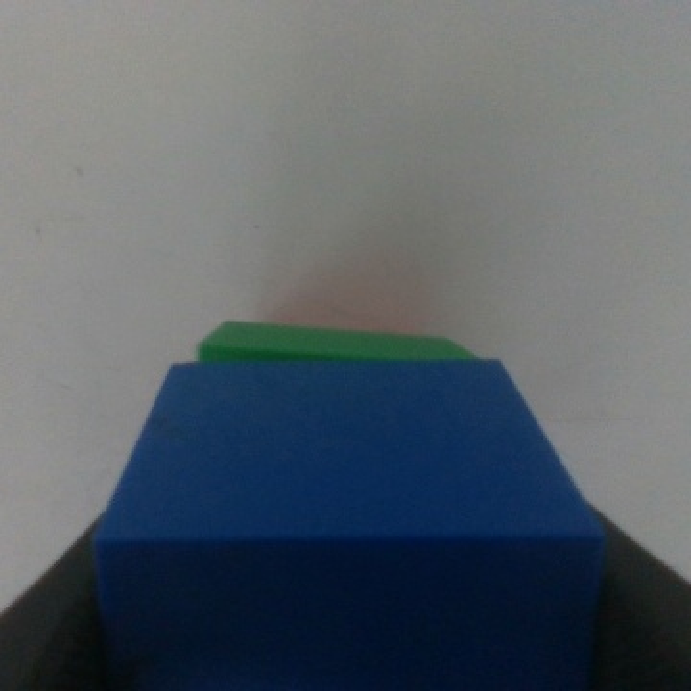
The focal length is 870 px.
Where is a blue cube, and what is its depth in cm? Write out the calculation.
Position in the image: (350, 538)
Endpoints: (98, 525), (599, 525)
Span in the image = 599 − 98 = 501 px
Real span ≈ 5.9 cm
Distance = focal length × real span / span in the image = 870 × 5.9 / 501 = 10.2 cm
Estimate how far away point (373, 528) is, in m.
0.10
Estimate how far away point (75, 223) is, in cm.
24.1
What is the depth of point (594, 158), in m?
0.25
